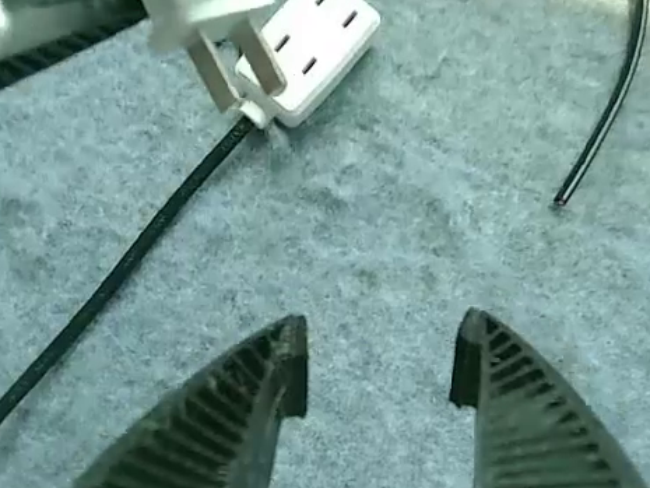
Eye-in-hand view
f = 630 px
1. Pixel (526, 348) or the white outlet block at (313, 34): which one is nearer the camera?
pixel (526, 348)
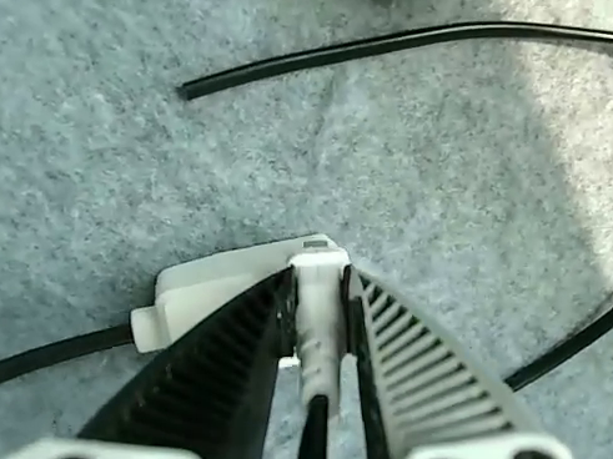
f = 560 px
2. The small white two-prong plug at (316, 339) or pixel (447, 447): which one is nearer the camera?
pixel (447, 447)
